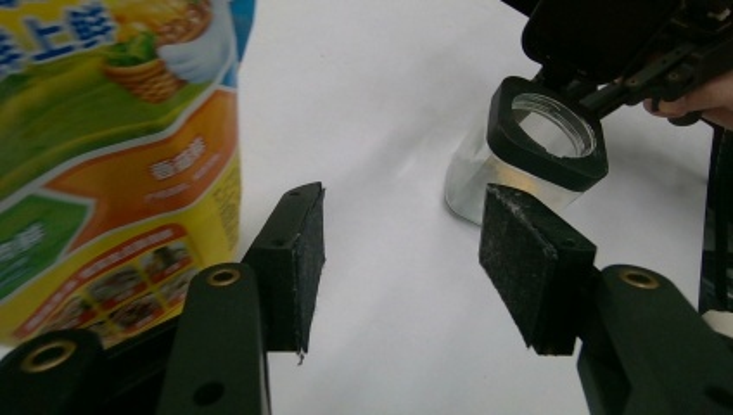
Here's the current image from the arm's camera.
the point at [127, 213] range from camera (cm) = 11
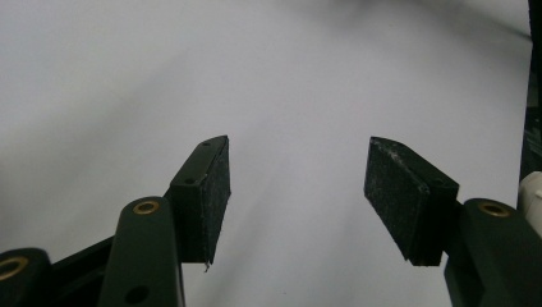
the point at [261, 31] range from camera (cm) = 23
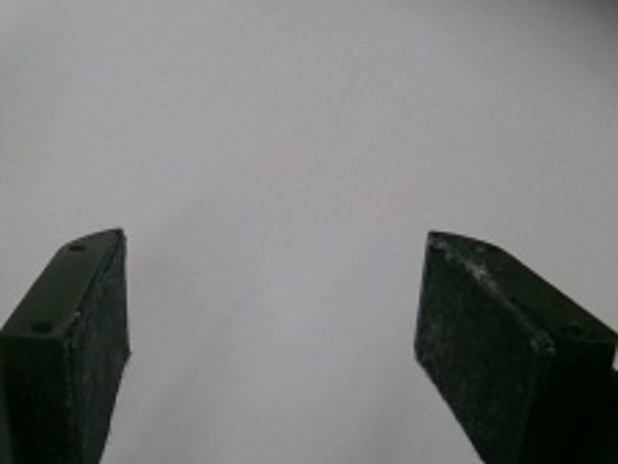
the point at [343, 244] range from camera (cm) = 20
